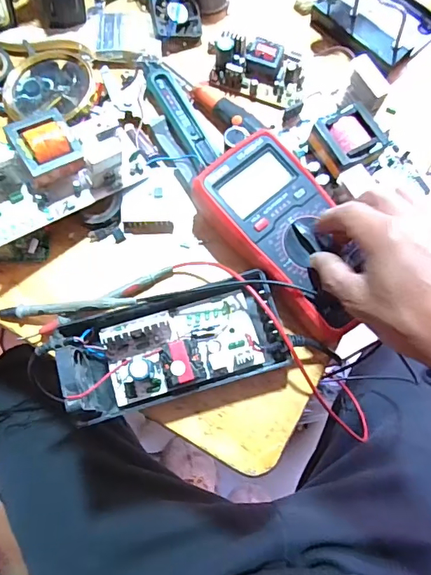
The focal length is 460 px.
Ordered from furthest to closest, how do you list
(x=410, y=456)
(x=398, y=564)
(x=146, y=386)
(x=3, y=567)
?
(x=3, y=567), (x=410, y=456), (x=398, y=564), (x=146, y=386)

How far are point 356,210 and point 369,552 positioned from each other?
0.36 m

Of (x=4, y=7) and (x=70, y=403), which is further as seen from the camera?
(x=4, y=7)

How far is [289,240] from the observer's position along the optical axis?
1.264 ft

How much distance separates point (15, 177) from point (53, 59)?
6.22 inches

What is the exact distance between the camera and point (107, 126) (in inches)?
17.21

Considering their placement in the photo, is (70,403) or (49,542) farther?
(49,542)

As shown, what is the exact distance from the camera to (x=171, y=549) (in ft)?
1.48

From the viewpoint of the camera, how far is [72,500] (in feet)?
1.53

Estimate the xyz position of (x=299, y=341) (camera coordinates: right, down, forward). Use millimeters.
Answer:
(69, 45, 379)

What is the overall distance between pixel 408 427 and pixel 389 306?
32.1cm

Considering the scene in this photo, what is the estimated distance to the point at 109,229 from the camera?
0.43 m

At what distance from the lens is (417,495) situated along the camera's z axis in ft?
1.64

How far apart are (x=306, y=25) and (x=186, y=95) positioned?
0.16 meters

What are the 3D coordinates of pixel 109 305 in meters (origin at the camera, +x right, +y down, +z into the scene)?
(-0.089, 0.015, 0.383)

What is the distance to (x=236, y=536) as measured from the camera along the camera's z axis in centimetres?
45.9

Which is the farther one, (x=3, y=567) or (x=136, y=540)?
(x=3, y=567)

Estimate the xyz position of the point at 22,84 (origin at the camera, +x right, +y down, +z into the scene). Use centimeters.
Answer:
(-19.1, -20.1, 45.5)

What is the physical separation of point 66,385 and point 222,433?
0.440 ft

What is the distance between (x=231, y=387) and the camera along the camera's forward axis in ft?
1.28

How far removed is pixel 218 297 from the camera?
40.3 cm

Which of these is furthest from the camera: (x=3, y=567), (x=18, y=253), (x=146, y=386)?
(x=3, y=567)

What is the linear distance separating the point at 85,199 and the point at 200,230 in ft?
0.35
